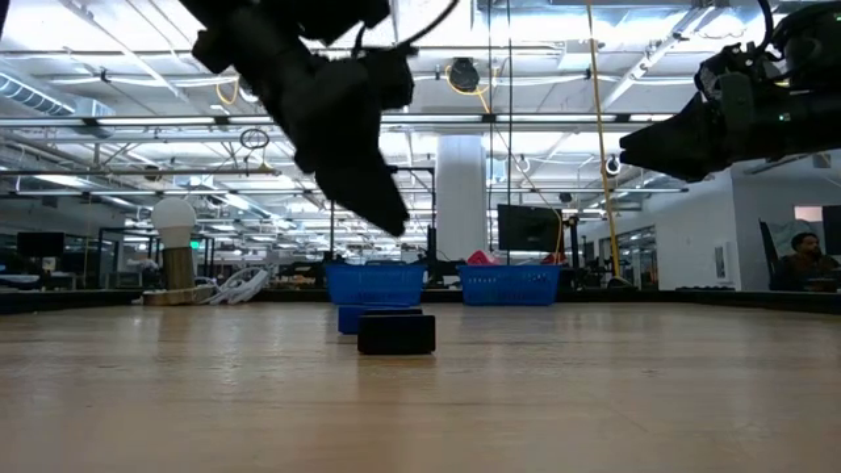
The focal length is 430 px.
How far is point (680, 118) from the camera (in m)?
0.415
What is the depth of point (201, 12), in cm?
34.4
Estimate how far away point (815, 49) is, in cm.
39.4
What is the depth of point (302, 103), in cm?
24.8
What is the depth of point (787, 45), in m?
0.418
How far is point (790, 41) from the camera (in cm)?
41.4
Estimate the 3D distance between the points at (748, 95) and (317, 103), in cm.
34.8
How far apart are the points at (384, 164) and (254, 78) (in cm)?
12.6
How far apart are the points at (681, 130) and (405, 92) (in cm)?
27.5
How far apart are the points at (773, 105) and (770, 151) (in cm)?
4.3
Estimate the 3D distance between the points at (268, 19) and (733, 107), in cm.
38.1
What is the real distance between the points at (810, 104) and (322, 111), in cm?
43.6
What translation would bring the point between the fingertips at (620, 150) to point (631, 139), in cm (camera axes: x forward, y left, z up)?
-3.1, 0.4, 0.5
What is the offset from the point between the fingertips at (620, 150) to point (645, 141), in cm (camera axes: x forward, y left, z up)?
-4.0, -0.6, 0.1
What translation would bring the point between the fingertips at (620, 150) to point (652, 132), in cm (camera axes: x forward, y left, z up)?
-4.4, -1.1, 1.0
